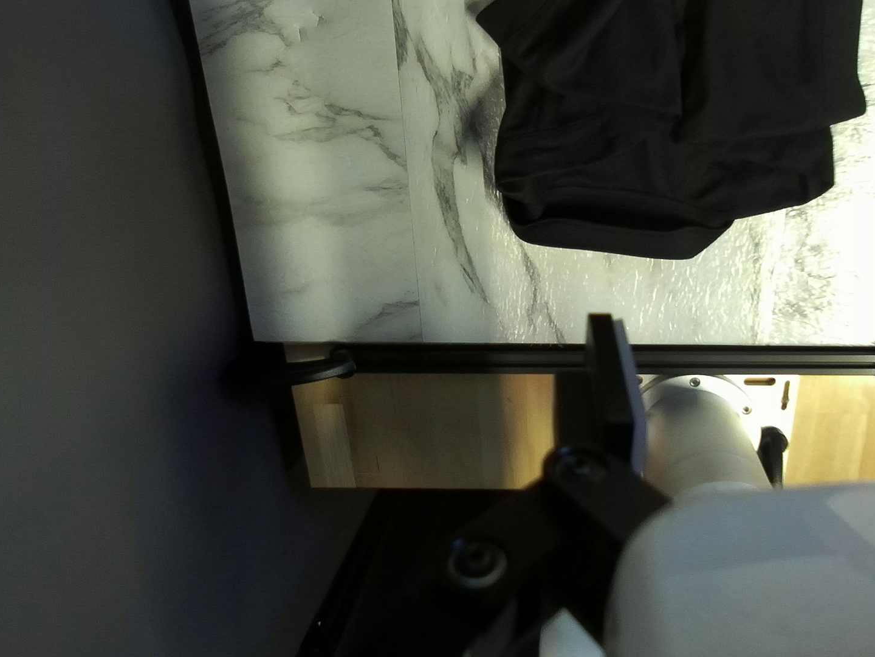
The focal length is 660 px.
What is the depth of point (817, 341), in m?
0.575
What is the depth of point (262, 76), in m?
0.518
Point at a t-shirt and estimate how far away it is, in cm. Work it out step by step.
Position in the image: (680, 97)
Endpoints: (499, 129), (829, 129)
Apparent size = 829 − 499 = 330 px
Physical size ≈ 24.8 cm
Depth = focal length × physical size / apparent size = 660 × 24.8 / 330 = 49.6 cm
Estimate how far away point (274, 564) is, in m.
0.695
